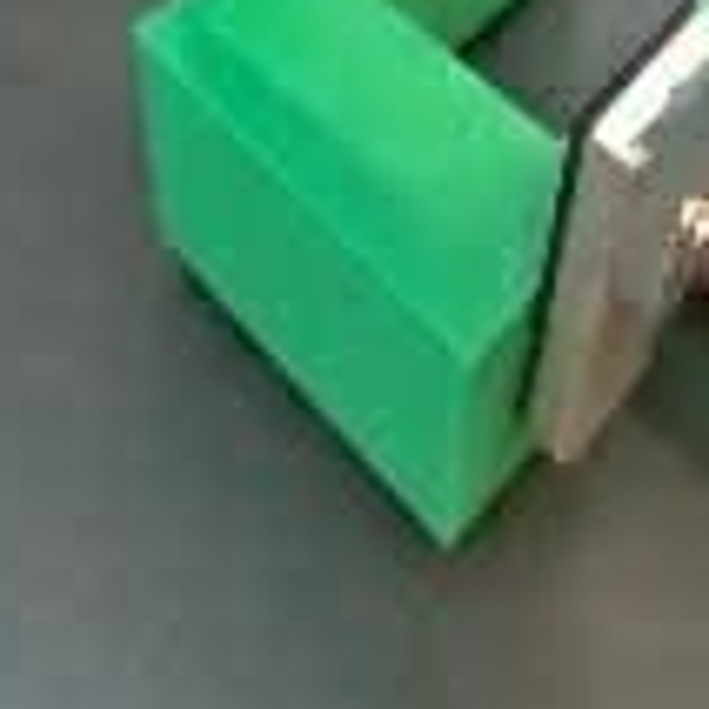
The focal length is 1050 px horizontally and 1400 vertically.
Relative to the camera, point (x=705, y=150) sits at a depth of 11.1 cm.
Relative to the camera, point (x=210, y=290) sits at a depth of 16.5 cm.
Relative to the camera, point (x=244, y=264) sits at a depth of 16.0 cm.
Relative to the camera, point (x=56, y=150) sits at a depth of 18.0 cm.
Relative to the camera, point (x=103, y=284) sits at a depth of 16.6 cm.
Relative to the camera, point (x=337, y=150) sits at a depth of 14.6 cm.
